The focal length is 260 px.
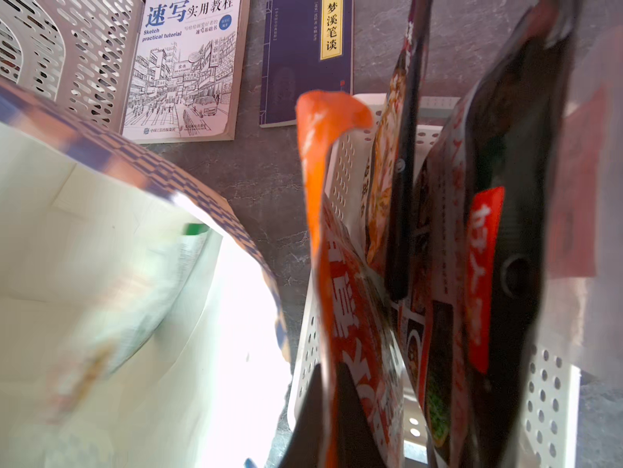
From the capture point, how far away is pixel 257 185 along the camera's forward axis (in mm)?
364

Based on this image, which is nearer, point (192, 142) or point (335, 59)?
point (335, 59)

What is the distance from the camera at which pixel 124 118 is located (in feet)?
1.466

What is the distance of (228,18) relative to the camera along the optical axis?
401 mm

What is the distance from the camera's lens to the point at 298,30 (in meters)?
0.369

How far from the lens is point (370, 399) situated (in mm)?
90

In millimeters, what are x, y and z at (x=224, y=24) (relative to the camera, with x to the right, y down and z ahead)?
(-130, -296, 402)

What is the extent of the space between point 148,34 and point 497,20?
0.522 meters

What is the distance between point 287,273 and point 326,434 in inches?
10.73

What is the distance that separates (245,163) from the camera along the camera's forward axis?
0.375m

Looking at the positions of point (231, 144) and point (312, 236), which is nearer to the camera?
point (312, 236)

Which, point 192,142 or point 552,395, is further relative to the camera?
point 192,142

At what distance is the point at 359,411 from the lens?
71 mm

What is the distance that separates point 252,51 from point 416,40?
14.87 inches

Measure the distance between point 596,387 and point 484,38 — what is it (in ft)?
1.212

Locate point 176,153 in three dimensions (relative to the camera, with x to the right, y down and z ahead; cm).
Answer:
(-20.4, -11.5, 41.0)

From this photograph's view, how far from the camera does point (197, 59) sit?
411mm
